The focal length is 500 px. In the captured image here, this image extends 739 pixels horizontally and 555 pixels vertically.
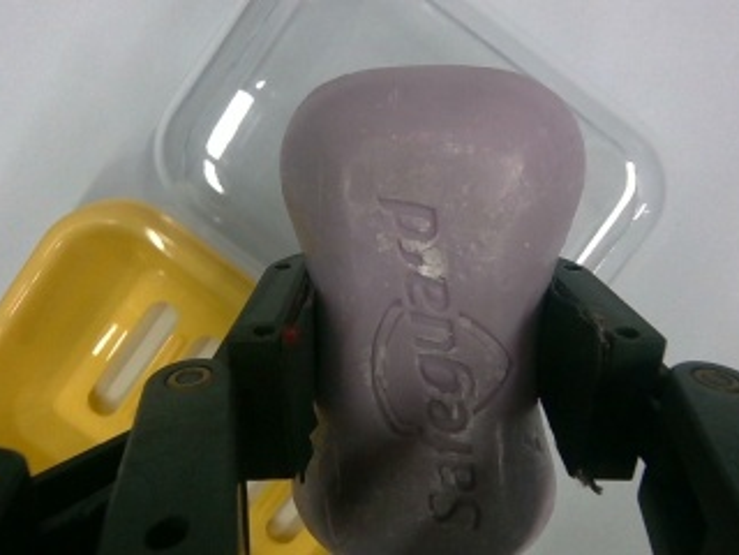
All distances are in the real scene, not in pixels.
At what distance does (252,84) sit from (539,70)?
90mm

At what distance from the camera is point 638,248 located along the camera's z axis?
16.0 centimetres

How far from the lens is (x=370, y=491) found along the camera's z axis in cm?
8.2

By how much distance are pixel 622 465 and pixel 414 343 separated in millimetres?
36

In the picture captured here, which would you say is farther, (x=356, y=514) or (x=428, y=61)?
(x=428, y=61)

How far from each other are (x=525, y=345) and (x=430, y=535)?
0.034 m

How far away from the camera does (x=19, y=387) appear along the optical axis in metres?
0.146

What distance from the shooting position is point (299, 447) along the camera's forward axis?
78mm

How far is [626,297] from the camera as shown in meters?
0.162

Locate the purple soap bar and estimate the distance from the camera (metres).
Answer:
(433, 287), 0.078 metres

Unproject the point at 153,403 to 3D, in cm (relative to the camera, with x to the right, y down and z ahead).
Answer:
(-2.8, 1.6, 6.5)

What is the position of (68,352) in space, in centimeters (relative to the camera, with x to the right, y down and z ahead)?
(-9.2, 2.3, 15.4)

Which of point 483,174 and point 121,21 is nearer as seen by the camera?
point 483,174

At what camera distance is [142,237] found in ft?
0.426

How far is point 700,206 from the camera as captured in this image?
0.158m

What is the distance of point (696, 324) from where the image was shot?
0.534ft

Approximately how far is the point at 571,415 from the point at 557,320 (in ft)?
0.050
